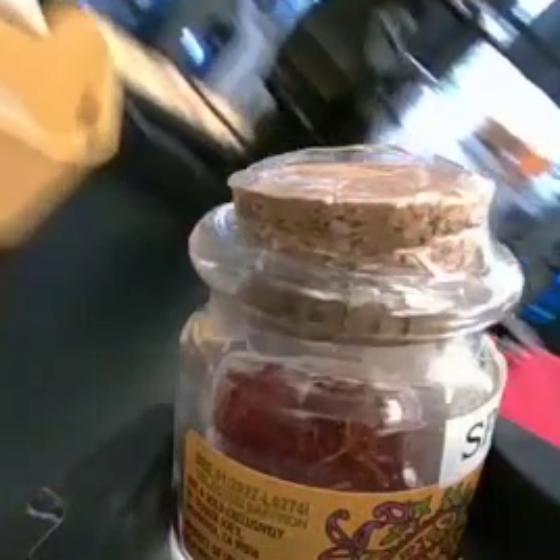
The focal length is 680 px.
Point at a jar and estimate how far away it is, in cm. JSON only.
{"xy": [343, 366], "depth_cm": 6.9}
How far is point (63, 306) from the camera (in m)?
0.344
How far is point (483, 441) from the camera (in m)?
0.079
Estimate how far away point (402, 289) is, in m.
0.068
